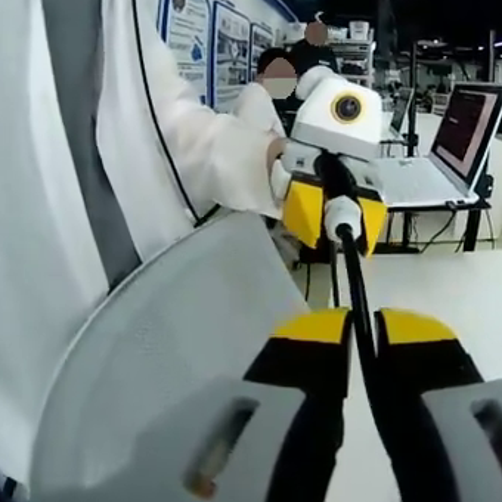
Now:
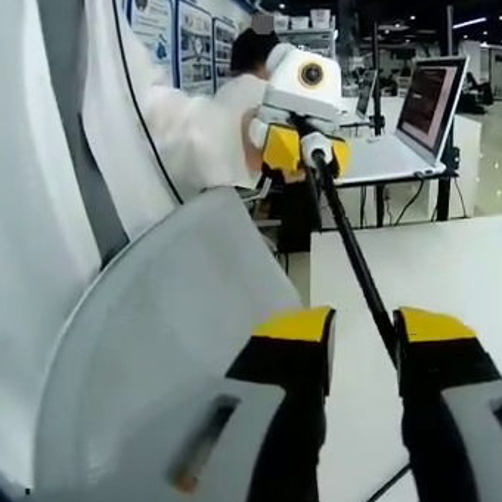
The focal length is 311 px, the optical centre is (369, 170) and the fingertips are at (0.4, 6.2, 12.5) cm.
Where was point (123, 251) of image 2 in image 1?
[134, 273]
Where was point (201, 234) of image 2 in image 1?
[219, 261]
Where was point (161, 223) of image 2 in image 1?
[177, 246]
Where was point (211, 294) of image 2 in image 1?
[226, 322]
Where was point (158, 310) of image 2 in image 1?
[168, 336]
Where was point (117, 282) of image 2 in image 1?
[127, 306]
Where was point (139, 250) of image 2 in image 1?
[152, 273]
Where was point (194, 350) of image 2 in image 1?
[205, 373]
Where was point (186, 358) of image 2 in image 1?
[195, 383]
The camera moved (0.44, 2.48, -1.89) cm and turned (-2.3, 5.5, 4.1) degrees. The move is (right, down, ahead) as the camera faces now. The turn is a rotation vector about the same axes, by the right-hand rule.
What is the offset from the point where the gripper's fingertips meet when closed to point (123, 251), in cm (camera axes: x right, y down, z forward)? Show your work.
Match in image 1: (134, 273)
Lens distortion: too large to triangulate
Estimated depth ≈ 20.0 cm
Right of the camera ≈ -21.4 cm
Down from the camera ≈ 7.0 cm
Offset = (right, down, depth) − fingertips = (-21.4, 7.0, 20.0) − (0.4, 6.2, 12.5) = (-21.8, 0.8, 7.5) cm
Between the fingers? no
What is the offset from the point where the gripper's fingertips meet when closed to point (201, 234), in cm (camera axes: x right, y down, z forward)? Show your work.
Match in image 1: (219, 261)
Lens distortion: too large to triangulate
Estimated depth ≈ 30.2 cm
Right of the camera ≈ -18.5 cm
Down from the camera ≈ 7.0 cm
Offset = (right, down, depth) − fingertips = (-18.5, 7.0, 30.2) − (0.4, 6.2, 12.5) = (-18.9, 0.8, 17.7) cm
Between the fingers? no
